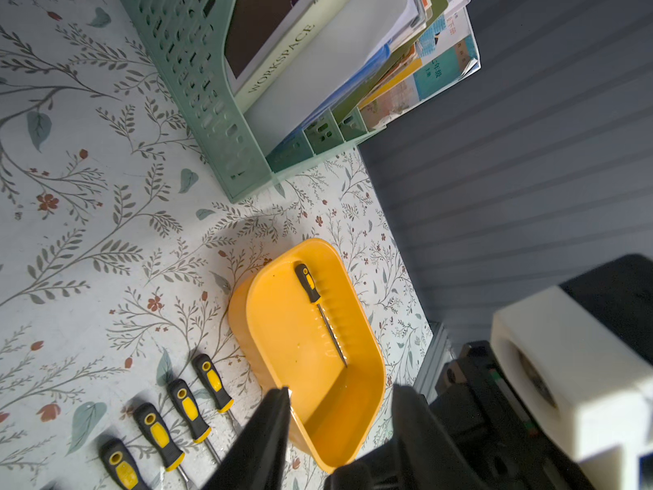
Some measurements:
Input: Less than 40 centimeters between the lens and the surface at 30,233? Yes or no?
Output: Yes.
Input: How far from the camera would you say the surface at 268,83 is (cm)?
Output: 28.1 centimeters.
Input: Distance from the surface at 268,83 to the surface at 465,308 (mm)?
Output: 616 millimeters.
